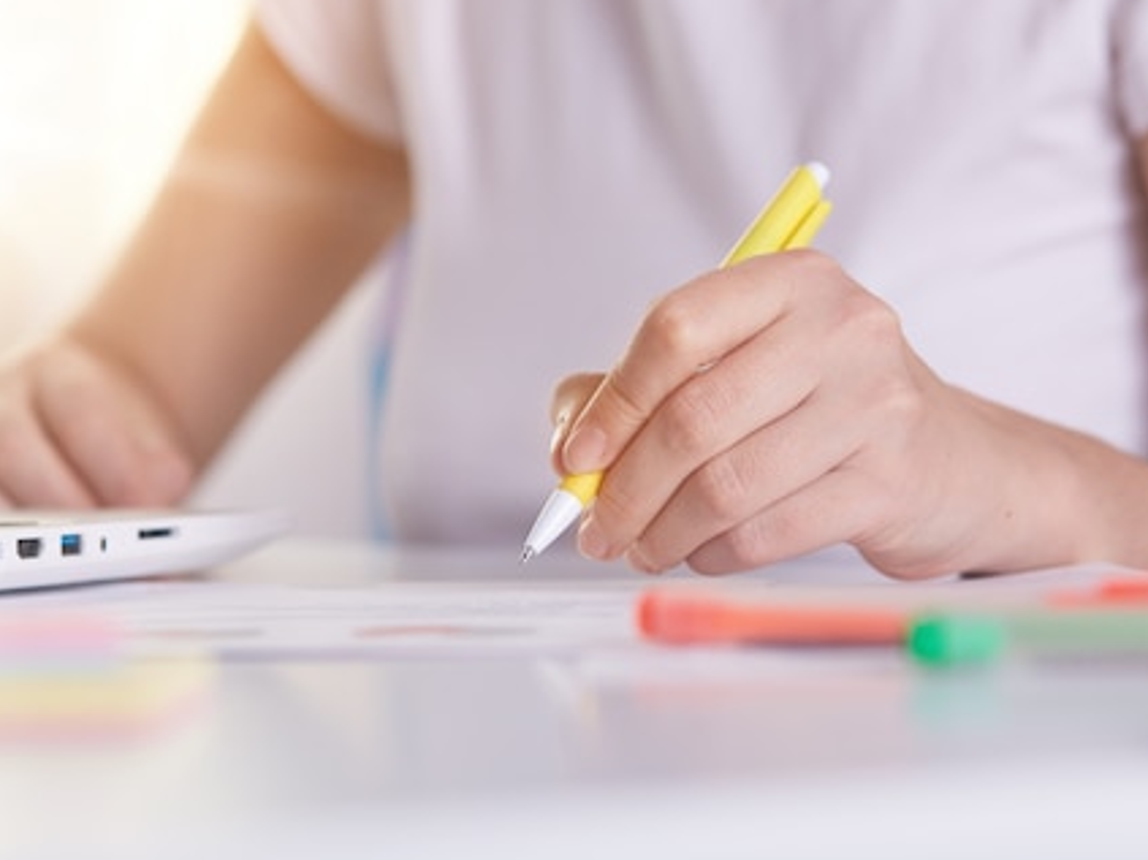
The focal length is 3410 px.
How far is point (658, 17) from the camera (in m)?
1.310
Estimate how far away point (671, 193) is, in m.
1.295
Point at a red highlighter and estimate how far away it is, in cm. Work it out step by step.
Location: (763, 622)
Edges: (639, 614), (907, 628)
Size in the image = √((907 - 639)² + (628 - 614)²) = 268 px
Actual size ≈ 5.7 cm
Distance = focal length × actual size / size in the image = 3410 × 5.7 / 268 = 72.5 cm
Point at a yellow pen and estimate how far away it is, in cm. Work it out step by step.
Location: (758, 240)
Edges: (522, 562), (823, 164)
Size in the image = √((823 - 522)² + (562 - 164)²) = 499 px
Actual size ≈ 14.1 cm
Distance = focal length × actual size / size in the image = 3410 × 14.1 / 499 = 96.4 cm
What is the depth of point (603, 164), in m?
1.316
